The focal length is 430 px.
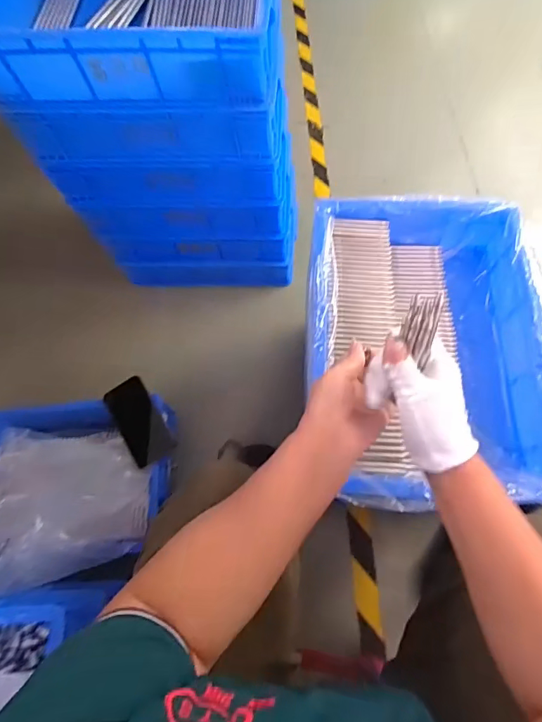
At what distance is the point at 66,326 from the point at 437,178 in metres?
1.166

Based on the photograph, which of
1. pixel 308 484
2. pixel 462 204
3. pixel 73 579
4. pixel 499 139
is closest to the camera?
pixel 308 484

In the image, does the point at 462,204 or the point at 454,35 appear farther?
the point at 454,35

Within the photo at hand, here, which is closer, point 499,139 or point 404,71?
point 499,139

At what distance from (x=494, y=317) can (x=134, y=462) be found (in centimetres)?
65.6

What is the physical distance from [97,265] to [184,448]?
2.595 feet

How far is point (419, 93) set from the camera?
127.6 centimetres

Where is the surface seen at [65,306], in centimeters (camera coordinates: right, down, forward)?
(-60.7, -17.3, 132.9)

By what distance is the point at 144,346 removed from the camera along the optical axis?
990mm

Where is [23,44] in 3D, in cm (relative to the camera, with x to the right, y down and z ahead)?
(-30.9, -39.7, 51.5)

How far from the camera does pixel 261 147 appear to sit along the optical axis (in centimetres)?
64.4

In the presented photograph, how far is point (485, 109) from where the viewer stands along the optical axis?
1186 millimetres

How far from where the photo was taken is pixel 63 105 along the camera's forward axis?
60.0 cm

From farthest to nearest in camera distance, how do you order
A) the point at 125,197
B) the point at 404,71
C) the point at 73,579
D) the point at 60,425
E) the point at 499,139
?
the point at 404,71 > the point at 499,139 > the point at 60,425 > the point at 125,197 > the point at 73,579

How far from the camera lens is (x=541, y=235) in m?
1.282

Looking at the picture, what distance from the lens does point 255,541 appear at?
1.244 feet

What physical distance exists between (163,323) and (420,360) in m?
0.750

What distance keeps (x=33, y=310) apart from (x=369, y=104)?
45.58 inches

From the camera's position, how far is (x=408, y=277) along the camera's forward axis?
2.157ft

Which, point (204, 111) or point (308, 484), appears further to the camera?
point (204, 111)

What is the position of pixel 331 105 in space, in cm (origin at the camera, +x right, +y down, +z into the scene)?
(18.5, -78.1, 120.9)

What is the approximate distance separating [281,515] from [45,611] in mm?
460

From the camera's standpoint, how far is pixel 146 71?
53.5 centimetres
